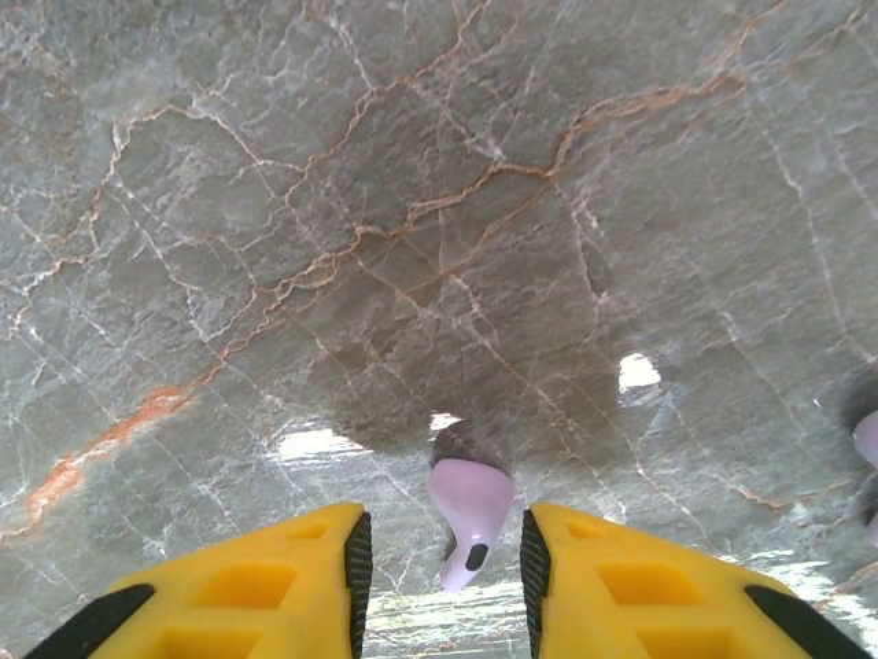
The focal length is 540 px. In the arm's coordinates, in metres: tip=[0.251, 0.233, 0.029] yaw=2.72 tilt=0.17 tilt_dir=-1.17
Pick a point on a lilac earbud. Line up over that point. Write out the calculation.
Lilac earbud: at (471, 499)
Where the gripper would land: (451, 499)
Offset right in the picture ≈ 0.004 m
Offset up in the picture ≈ 0.001 m
Picture right, in the arm's axes = (cos(yaw), sin(yaw)) = (cos(2.72), sin(2.72)) = (-0.912, 0.409)
Picture up, in the arm's axes = (-sin(yaw), cos(yaw)) = (-0.409, -0.912)
Move = offset right · picture right + offset up · picture up = 0.004 · (-0.912, 0.409) + 0.001 · (-0.409, -0.912) = (-0.004, 0.001) m
New position = tip + move = (0.251, 0.233) + (-0.004, 0.001) = (0.247, 0.234) m
Distance to move = √((-0.004)² + 0.001²) = 0.004 m
Already lined up (within 0.02 m)? 0.004 < 0.02, so yes
